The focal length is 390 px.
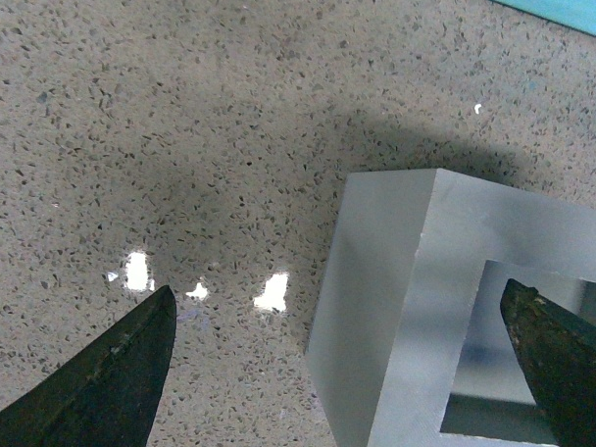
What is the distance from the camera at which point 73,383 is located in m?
0.07

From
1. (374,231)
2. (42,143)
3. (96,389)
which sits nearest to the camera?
(96,389)

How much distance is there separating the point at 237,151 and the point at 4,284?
0.358 ft

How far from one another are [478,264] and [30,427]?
10.1cm

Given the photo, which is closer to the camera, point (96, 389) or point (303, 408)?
point (96, 389)

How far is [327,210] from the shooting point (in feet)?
0.58

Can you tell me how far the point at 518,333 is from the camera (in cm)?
9.6

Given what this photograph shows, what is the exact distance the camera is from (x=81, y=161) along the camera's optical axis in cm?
15.7

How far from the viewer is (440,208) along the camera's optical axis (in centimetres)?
10.0

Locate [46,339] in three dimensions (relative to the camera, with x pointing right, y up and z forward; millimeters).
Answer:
(-105, -49, 162)

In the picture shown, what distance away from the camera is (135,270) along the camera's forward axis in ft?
0.54

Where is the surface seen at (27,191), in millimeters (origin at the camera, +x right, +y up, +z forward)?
(-108, 13, 155)

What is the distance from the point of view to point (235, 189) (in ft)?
0.55

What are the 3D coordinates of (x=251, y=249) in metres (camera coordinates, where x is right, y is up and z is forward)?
(-0.020, -0.011, 0.172)

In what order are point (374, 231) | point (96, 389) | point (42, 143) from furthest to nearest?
1. point (42, 143)
2. point (374, 231)
3. point (96, 389)

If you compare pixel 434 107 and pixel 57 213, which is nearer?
pixel 57 213

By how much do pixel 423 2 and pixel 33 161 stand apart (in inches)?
7.01

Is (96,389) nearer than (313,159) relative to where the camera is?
Yes

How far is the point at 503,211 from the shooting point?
4.05 inches

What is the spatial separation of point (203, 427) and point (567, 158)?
0.22 metres

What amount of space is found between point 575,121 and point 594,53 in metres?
0.03

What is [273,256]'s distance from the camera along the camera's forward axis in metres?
0.17

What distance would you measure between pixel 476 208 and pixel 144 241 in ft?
0.42
